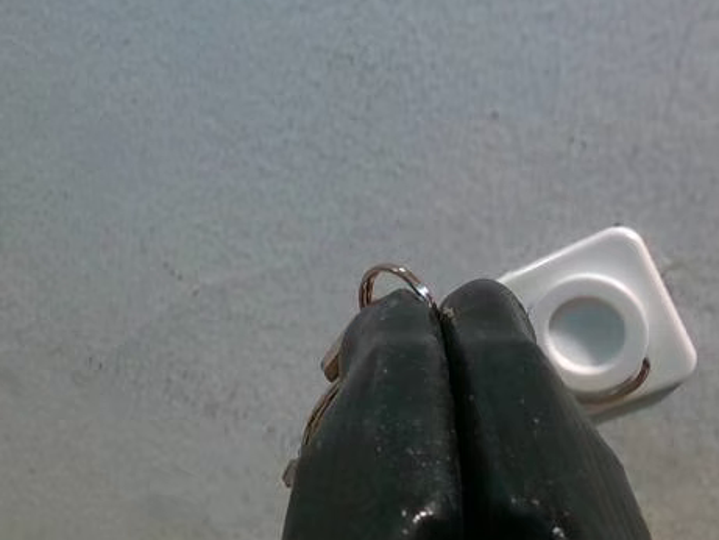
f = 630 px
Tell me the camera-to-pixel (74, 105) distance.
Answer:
21.4 centimetres
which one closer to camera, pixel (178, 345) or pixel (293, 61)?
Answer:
Pixel (293, 61)
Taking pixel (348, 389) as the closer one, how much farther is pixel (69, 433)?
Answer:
16.9 centimetres
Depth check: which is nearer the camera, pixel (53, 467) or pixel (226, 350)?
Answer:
Pixel (226, 350)
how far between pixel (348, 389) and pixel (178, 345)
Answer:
15.5 centimetres
